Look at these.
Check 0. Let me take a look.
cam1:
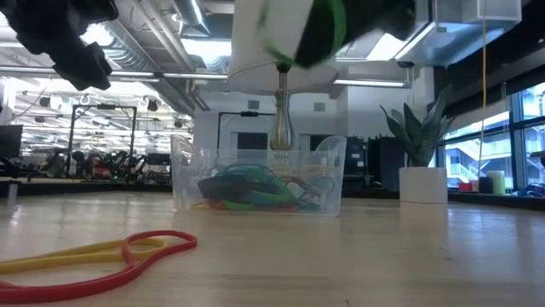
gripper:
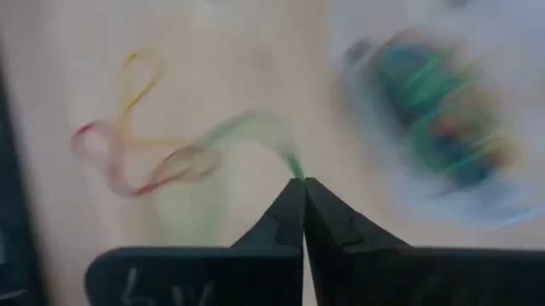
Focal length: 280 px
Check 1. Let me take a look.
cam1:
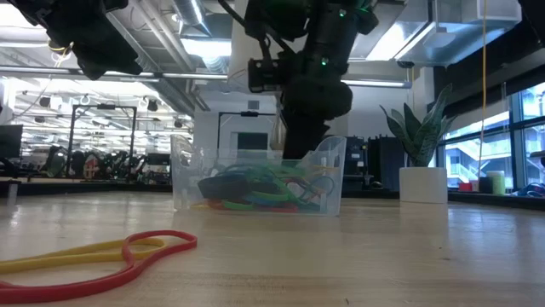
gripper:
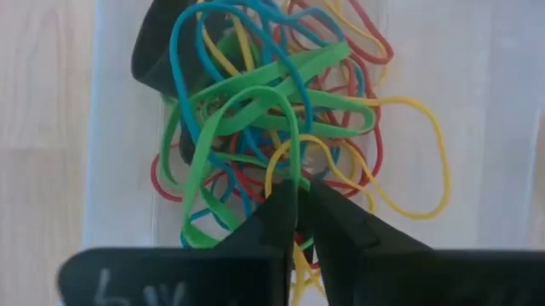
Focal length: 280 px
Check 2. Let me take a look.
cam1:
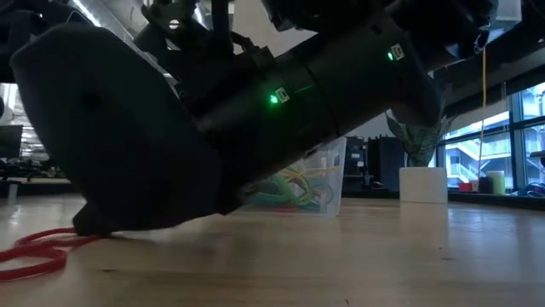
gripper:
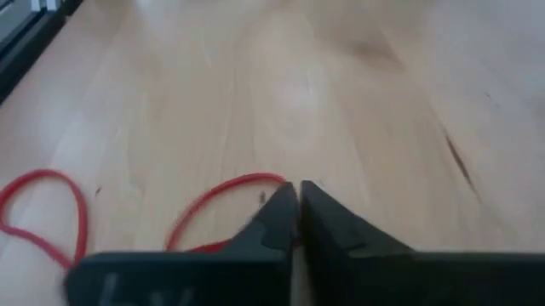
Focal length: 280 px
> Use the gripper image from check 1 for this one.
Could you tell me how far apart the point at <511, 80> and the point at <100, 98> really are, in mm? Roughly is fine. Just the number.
242
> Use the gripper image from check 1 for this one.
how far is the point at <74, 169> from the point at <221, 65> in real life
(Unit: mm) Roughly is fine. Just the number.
97
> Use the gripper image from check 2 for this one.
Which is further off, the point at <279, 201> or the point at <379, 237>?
point at <279, 201>
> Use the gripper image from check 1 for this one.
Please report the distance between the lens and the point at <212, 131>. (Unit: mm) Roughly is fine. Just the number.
101
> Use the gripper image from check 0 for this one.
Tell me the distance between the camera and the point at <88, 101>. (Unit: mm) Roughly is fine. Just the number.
252
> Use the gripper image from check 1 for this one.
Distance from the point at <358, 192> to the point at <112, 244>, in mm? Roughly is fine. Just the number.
136
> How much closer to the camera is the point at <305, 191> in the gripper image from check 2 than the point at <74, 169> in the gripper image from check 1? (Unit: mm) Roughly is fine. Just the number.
43
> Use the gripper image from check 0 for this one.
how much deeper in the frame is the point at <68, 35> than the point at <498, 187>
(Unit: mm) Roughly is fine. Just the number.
47
